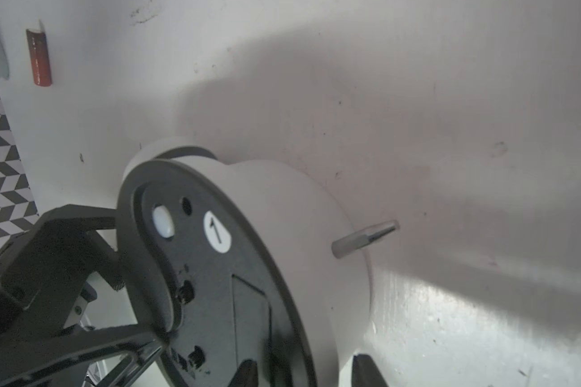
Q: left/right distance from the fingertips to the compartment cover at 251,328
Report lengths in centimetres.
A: 1.1 centimetres left
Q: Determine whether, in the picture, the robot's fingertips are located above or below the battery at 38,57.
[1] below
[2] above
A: [1] below
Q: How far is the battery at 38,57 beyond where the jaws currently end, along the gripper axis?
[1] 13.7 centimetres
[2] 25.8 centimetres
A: [2] 25.8 centimetres
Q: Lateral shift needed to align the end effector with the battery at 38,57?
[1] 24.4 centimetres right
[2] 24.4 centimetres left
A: [2] 24.4 centimetres left
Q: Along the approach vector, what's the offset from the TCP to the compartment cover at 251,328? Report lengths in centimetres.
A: 0.6 centimetres
